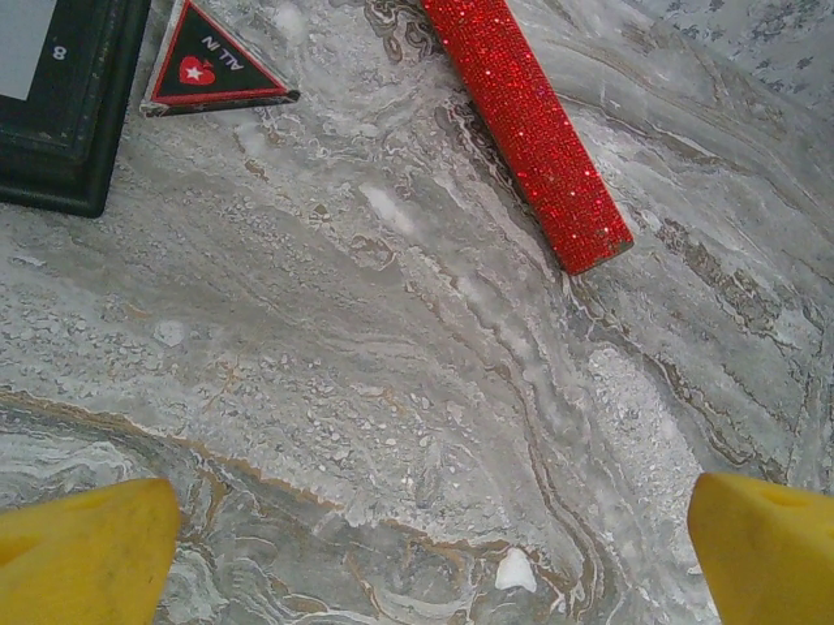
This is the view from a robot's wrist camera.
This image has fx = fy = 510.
The side-to-side move that centers the gripper on the red glittery tube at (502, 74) is 3.7 cm to the right.
The end effector points straight at the small red-and-black triangle after shifting 9.9 cm to the left and 7.1 cm up.
In the gripper's forward direction, the gap from the tips to the small red-and-black triangle measures 17.9 cm.
The fingertips would draw even with the red glittery tube after a forward move of 22.5 cm.
